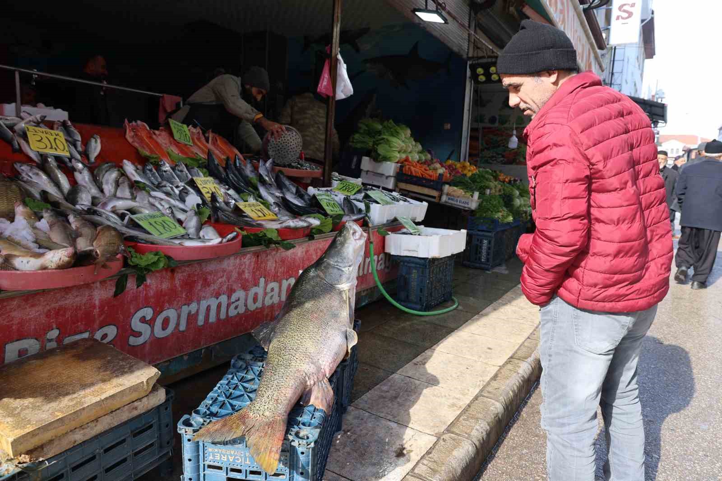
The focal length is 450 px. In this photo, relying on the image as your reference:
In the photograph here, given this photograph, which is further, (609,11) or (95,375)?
(609,11)

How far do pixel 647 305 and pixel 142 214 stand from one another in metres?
3.04

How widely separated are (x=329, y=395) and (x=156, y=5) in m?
9.91

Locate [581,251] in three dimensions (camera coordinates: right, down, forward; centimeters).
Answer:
(103, 5, 211)

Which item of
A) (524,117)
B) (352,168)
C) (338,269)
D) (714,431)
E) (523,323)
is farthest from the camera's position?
(524,117)

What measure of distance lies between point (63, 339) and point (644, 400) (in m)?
4.45

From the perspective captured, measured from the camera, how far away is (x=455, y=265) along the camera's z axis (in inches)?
326

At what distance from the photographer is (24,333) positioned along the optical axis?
91.0 inches

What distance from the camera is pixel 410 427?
3041 mm

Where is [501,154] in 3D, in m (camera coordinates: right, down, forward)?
(3.83, -2.35, 12.37)

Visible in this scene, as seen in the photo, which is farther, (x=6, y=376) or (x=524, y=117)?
(x=524, y=117)

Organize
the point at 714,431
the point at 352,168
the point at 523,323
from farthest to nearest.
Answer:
1. the point at 352,168
2. the point at 523,323
3. the point at 714,431

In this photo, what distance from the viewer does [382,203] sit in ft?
18.6

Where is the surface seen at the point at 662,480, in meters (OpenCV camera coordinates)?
(1.95, 1.55, 2.92)

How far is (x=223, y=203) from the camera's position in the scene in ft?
12.9

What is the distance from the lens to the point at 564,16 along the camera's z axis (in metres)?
9.15

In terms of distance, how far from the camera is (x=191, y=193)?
387cm

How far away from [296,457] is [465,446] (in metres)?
1.28

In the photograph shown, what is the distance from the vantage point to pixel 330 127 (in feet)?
18.9

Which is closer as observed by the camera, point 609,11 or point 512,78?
point 512,78

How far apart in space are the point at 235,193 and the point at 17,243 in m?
2.07

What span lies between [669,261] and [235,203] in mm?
3156

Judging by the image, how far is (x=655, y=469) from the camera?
304cm
